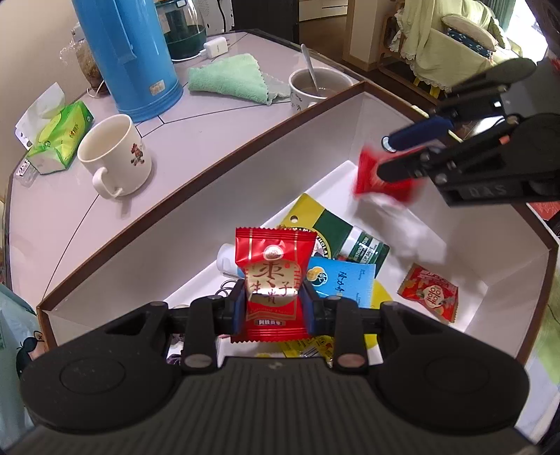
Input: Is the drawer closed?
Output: No, it's open.
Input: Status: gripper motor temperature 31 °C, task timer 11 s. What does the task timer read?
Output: The task timer reads 11 s.
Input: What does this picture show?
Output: It shows a black gripper holding a red packet above an open drawer of colorful packets, with a second robotic hand nearby.
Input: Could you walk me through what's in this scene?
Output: A black gripper is holding a shiny red packet over an open drawer that has other colorful packets inside. On the counter behind it are white mugs, a tall blue container and a pale green cloth. Another black robotic hand reaches in from the right, near a blurry red item.
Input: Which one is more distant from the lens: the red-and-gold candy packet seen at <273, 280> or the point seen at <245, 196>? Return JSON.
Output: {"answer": "point seen at <245, 196>"}
